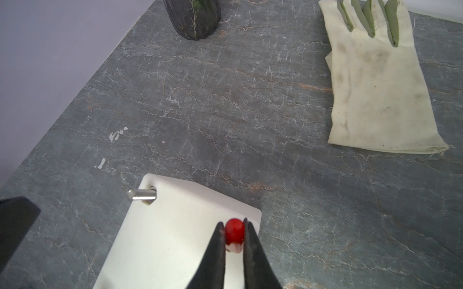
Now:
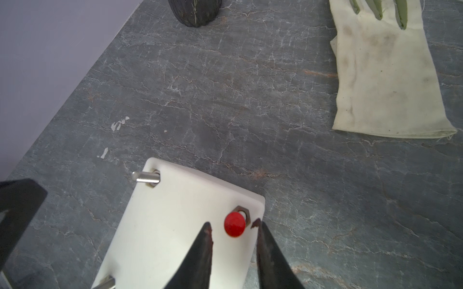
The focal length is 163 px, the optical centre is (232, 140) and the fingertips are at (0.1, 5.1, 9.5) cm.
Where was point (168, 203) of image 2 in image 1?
[164, 220]
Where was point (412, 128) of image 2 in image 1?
[405, 143]
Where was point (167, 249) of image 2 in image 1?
[162, 268]
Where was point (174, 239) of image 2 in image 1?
[170, 257]
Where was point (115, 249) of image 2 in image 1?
[109, 268]
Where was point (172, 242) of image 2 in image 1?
[167, 261]
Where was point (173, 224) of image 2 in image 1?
[169, 242]
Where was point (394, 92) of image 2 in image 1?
[387, 108]
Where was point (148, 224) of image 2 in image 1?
[143, 242]
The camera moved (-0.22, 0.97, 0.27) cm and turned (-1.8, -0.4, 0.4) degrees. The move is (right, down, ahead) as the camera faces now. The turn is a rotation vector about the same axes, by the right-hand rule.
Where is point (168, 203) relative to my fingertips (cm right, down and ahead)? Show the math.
Same point in image 1: (164, 220)
Lens distortion: small
Without the rotation = (164, 220) rotated by (1.8, 0.4, -0.4) degrees = (167, 214)
Disparity in y = 214 − 203 = 11 px
Pixels from centre = 214 − 140 = 74 px
Depth = (focal length × move down − pixels from centre × move ahead) ÷ disparity = (163 × 0.97 − 74 × 0.27) ÷ 11 = (158.11 − 19.98) ÷ 11 = 138.13 ÷ 11 = 12.6 cm
Right of the camera ≈ -4.9 cm
Down from the camera ≈ 4.5 cm
From the fingertips = (right, down, depth) − fingertips = (-4.9, 4.5, 12.6) − (0.1, 5.1, 9.5) = (-5.0, -0.6, 3.1) cm
Between the fingers? no
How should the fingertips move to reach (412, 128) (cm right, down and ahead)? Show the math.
Same point in image 1: (405, 143)
Lens distortion: small
Without the rotation = (405, 143) rotated by (1.8, 0.4, -0.4) degrees = (407, 137)
Disparity in y = 137 − 128 = 9 px, too small to triangulate
Depth by eye ≈ 20.1 cm
Right of the camera = (x − centre x) × depth ÷ focal length = (412 − 232) × 20.1 ÷ 163 = 22.2 cm
Down from the camera = (y − centre y) × depth ÷ focal length = (128 − 140) × 20.1 ÷ 163 = -1.5 cm
From the fingertips = (right, down, depth) − fingertips = (22.2, -1.5, 20.1) − (0.1, 5.1, 9.5) = (22.1, -6.6, 10.6) cm
Between the fingers? no
